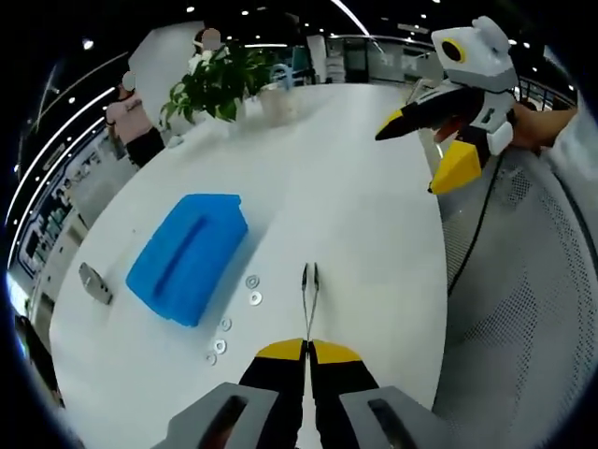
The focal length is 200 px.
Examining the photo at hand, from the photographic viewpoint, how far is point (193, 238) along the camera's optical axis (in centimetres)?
27.3

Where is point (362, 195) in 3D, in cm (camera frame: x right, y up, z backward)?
(7.8, 7.3, -28.5)

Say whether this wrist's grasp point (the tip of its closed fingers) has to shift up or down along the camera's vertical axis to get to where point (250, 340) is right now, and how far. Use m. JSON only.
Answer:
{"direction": "down", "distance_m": 0.040}

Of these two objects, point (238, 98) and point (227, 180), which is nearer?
point (227, 180)

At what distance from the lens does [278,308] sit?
7.71 inches

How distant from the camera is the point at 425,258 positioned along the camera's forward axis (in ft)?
0.68

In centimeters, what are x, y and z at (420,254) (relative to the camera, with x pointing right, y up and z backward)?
(13.2, -1.4, -21.0)

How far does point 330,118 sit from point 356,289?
22.03 inches

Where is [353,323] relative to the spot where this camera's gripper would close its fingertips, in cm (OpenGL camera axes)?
(3.8, -1.8, -6.1)

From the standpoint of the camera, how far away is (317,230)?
0.830ft

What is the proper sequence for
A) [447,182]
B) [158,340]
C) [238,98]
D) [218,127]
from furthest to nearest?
[218,127], [238,98], [158,340], [447,182]

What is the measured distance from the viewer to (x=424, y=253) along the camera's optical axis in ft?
0.69

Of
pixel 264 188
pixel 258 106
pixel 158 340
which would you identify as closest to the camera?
pixel 158 340

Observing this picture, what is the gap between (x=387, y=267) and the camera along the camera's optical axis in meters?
0.21

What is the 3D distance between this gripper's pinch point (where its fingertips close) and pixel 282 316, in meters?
0.08

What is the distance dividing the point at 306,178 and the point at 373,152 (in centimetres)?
16.3

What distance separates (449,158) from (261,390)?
170mm

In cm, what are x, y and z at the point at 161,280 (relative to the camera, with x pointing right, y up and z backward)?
(-21.9, -5.4, -22.5)

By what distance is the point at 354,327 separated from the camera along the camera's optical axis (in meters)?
0.17

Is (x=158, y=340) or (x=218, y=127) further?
(x=218, y=127)

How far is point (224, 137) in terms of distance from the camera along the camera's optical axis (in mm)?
577

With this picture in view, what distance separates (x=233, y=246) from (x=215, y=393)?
211 mm

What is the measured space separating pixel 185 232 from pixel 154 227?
0.14 m

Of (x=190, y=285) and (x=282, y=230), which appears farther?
(x=282, y=230)

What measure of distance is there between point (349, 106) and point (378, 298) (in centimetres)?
74.8

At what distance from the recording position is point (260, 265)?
231 millimetres

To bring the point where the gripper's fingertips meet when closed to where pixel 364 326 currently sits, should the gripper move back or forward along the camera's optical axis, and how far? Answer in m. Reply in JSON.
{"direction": "forward", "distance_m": 0.057}
